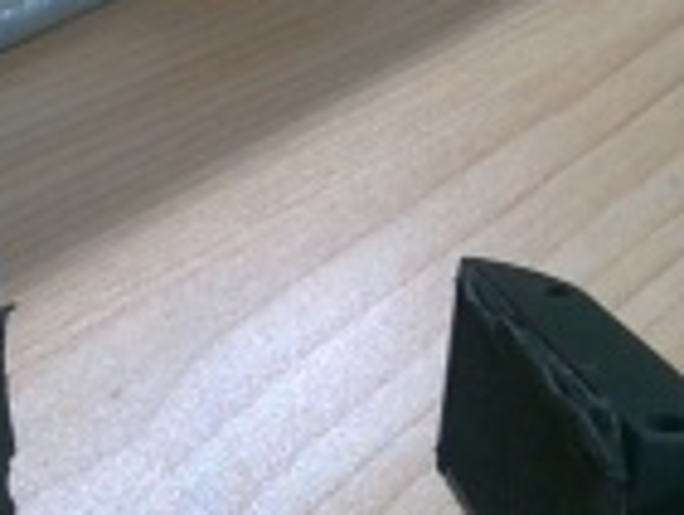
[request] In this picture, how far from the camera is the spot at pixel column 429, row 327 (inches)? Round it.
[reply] 7 inches
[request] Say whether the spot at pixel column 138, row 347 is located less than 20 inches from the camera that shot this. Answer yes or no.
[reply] yes
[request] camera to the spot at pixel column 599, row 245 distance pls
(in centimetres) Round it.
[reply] 20 centimetres
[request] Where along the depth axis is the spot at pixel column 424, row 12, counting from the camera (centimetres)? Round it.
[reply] 23 centimetres
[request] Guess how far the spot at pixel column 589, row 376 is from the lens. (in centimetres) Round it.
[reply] 9 centimetres
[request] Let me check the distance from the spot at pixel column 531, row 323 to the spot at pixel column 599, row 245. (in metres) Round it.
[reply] 0.11 metres
